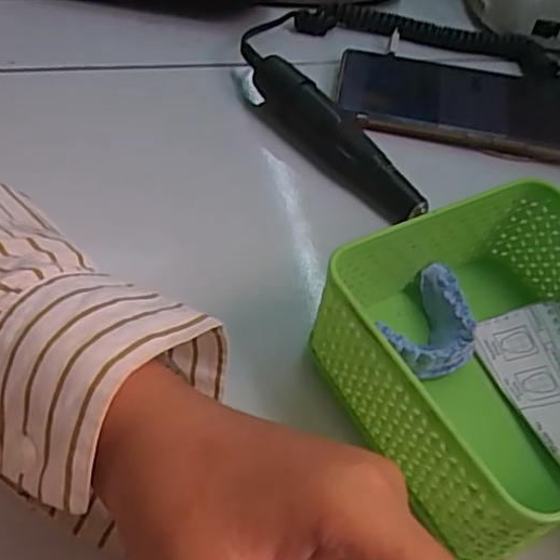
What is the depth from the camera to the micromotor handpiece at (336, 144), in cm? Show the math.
Opposite edges: (244, 46), (423, 214)
Actual size across the view ≈ 14.9 cm
Size in the image = √((423 − 244)² + (214 − 46)²) = 245 px
Focal length ≈ 650 px
Distance from the camera = focal length × actual size ÷ size in the image = 650 × 14.9 ÷ 245 = 39.5 cm
